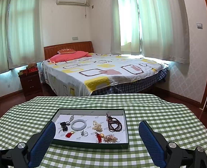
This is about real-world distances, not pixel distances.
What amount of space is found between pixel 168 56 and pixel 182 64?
26.3 cm

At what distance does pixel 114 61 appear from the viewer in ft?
5.417

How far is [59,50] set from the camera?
2.539 m

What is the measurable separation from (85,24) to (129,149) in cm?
327.2

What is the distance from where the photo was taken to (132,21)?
5.785 feet

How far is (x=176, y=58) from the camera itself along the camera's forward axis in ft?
4.599

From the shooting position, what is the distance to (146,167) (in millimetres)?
250

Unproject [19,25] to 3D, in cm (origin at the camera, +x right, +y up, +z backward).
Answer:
(-185.2, 139.0, -174.2)

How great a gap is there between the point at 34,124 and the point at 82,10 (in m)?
3.245

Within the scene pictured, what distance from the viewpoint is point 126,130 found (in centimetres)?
39.2

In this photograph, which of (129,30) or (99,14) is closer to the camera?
(129,30)

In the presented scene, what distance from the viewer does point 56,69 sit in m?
1.424

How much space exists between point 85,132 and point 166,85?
172.2cm

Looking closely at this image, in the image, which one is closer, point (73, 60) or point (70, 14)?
point (73, 60)

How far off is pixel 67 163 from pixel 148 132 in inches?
12.61

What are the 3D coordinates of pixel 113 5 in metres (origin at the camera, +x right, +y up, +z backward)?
(0.237, 1.681, -1.941)

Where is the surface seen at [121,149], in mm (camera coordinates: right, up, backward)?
(65, -223, -332)

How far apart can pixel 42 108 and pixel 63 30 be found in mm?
2591

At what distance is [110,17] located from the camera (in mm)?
2143

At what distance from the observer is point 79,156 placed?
309 millimetres

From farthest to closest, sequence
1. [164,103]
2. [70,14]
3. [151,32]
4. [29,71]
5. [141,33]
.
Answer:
[70,14] > [29,71] > [141,33] > [151,32] > [164,103]

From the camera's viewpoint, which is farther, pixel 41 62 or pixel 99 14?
pixel 99 14

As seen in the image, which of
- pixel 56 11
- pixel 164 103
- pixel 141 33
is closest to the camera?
pixel 164 103
